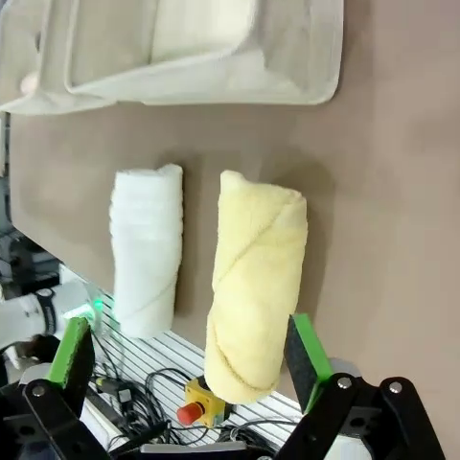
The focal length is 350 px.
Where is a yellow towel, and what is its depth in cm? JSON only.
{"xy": [262, 216], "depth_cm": 27.1}
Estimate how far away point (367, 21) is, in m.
0.237
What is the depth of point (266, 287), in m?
0.287
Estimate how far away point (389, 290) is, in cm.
26.7
